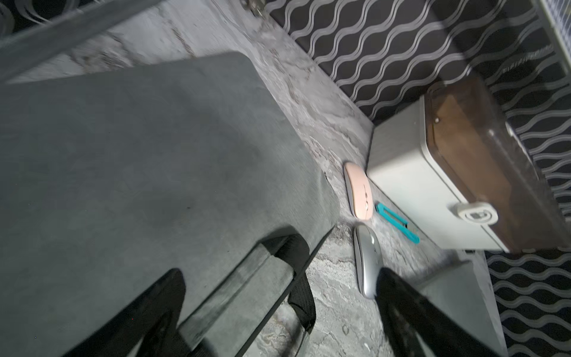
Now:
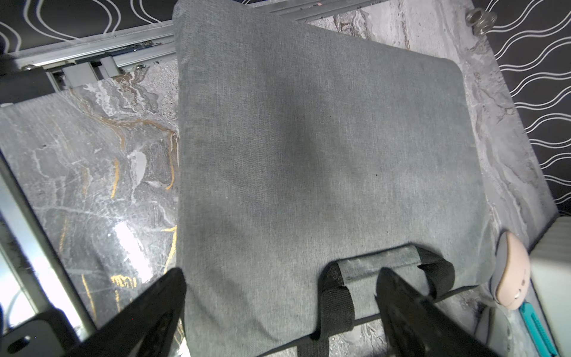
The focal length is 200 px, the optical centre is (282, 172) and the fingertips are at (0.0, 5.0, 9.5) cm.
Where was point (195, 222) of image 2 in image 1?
out of view
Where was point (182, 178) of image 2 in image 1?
out of view
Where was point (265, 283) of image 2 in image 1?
out of view
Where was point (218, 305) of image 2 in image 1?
out of view
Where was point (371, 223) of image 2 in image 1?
[206, 257]
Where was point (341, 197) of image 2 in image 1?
[151, 261]
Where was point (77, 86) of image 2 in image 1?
out of view
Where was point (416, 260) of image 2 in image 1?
[266, 255]
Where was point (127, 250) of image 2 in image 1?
out of view
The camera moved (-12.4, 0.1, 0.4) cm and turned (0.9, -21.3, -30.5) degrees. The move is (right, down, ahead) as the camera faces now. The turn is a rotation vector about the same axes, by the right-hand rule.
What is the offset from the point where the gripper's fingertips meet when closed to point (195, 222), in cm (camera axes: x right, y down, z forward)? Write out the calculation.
In image 1: out of view, so can't triangulate
Depth by eye: about 16.2 cm
Right of the camera: about -7.1 cm
Down from the camera: about 3.8 cm
From the fingertips = (right, down, depth) - fingertips = (-7.1, 3.8, 16.2) - (0.0, 5.0, 9.5) = (-7.1, -1.2, 6.7) cm
Between the fingers? no
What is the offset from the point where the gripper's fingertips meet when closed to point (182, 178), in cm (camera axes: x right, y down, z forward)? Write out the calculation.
In image 1: out of view, so can't triangulate
Depth by eye: about 16.9 cm
Right of the camera = (x - centre x) * depth / focal length = (182 - 282) * 16.9 / 200 = -8.4 cm
Down from the camera = (y - centre y) * depth / focal length = (178 - 172) * 16.9 / 200 = 0.5 cm
From the fingertips = (right, down, depth) - fingertips = (-8.4, 0.5, 16.9) - (0.0, 5.0, 9.5) = (-8.4, -4.5, 7.4) cm
Between the fingers? no
